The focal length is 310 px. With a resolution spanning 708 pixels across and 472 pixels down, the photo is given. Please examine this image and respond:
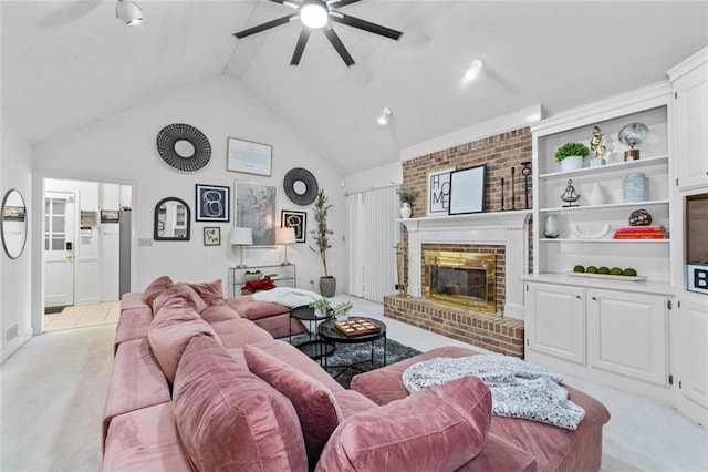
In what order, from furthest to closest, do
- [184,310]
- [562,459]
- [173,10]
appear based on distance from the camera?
[173,10] > [184,310] > [562,459]

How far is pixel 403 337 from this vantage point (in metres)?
3.80

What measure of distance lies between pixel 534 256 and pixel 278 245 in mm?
4254

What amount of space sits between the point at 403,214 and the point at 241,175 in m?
2.91

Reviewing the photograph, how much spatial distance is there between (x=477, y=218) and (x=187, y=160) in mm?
4471

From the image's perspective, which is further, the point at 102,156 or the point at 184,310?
the point at 102,156

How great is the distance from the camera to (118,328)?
2232 mm

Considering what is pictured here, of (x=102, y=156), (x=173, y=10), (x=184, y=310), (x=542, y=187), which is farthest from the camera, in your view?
(x=102, y=156)

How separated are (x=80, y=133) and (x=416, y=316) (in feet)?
17.2

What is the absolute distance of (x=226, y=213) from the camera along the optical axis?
17.5ft

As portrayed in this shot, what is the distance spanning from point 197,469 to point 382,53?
13.2 feet

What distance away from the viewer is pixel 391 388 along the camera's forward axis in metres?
1.71

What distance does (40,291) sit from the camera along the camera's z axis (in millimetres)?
3979

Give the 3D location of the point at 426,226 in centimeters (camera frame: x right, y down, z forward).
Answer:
(110, -14, 471)

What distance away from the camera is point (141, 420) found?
1189mm

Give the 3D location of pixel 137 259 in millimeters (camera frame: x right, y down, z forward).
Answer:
(-3194, 351, 4598)

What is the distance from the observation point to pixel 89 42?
8.70 feet

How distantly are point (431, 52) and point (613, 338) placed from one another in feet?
10.5

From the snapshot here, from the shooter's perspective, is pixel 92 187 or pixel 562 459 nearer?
pixel 562 459

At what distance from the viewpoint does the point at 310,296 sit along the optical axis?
401 cm

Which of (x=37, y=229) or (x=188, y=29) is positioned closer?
(x=188, y=29)

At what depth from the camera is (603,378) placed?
2650 mm

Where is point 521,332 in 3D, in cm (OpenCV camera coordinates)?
(172, 99, 320)
